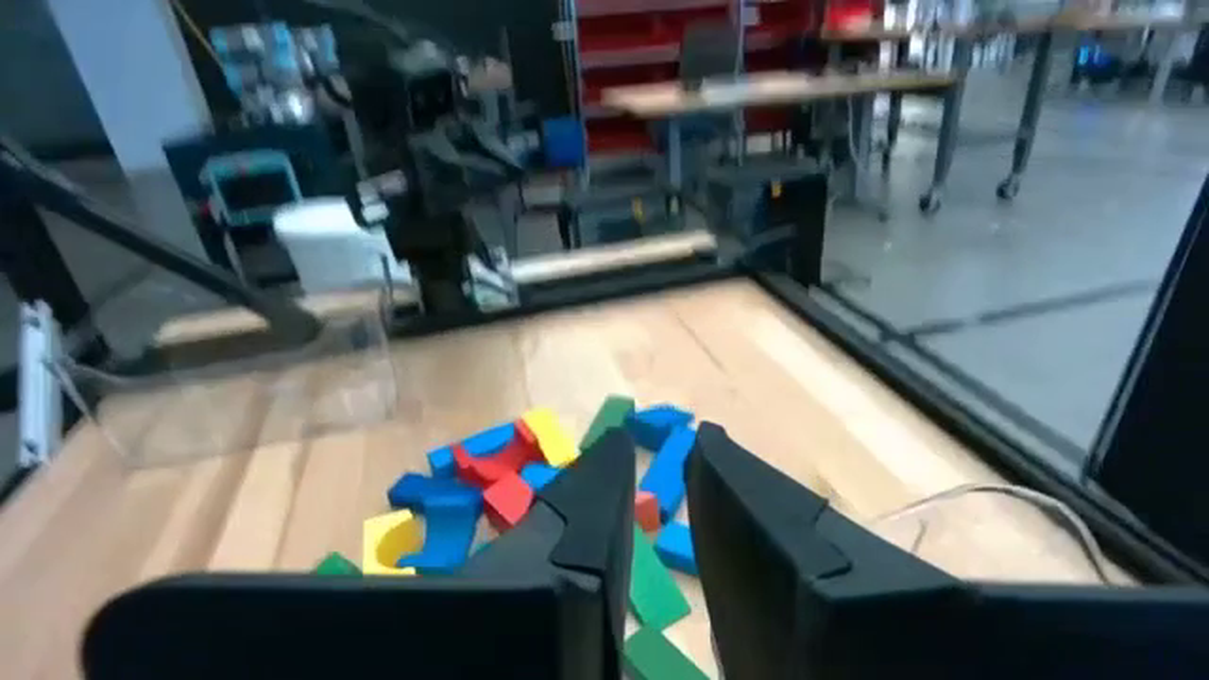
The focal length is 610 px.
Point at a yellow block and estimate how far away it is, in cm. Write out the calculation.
Position in the image: (391, 531)
Endpoints: (362, 541), (421, 544)
Size in pixels = sqrt((421 - 362)^2 + (544 - 541)^2) = 59 px
Physical size: about 3.7 cm
Distance from the camera = focal length * physical size / size in pixels = 610 * 3.7 / 59 = 38.3 cm
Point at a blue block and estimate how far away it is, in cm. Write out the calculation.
Position in the image: (673, 544)
Endpoints: (669, 524), (678, 569)
Size in pixels = sqrt((678 - 669)^2 + (569 - 524)^2) = 46 px
Physical size: about 2.7 cm
Distance from the camera = focal length * physical size / size in pixels = 610 * 2.7 / 46 = 35.8 cm
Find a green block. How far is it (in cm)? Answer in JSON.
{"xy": [662, 607], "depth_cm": 34.4}
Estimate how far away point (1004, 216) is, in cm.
328.1
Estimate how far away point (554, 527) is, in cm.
6.7
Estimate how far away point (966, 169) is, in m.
3.98
